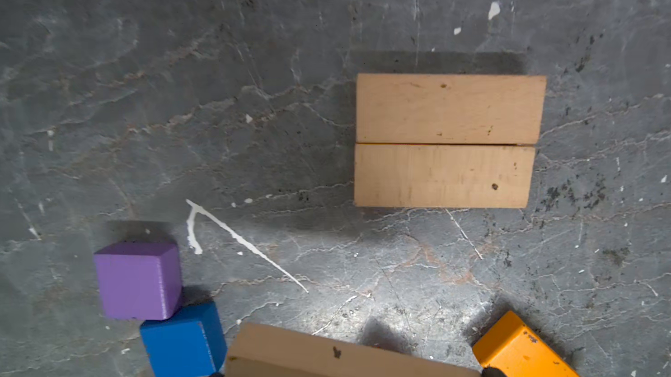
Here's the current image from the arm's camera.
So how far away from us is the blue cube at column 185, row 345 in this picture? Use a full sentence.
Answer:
The blue cube at column 185, row 345 lies at roughly 14.3 cm from the camera.
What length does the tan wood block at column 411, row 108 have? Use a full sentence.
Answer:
Physically, the tan wood block at column 411, row 108 is about 7.4 cm in length.
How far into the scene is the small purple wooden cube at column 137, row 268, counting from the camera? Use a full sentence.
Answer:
From the viewpoint of this photo, the small purple wooden cube at column 137, row 268 is 13.3 cm away.
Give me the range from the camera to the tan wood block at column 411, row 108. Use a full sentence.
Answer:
The tan wood block at column 411, row 108 is at a depth of 12.0 cm.
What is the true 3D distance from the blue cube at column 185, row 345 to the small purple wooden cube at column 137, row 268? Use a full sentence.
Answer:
The straight-line distance between the blue cube at column 185, row 345 and the small purple wooden cube at column 137, row 268 is 4.0 cm.
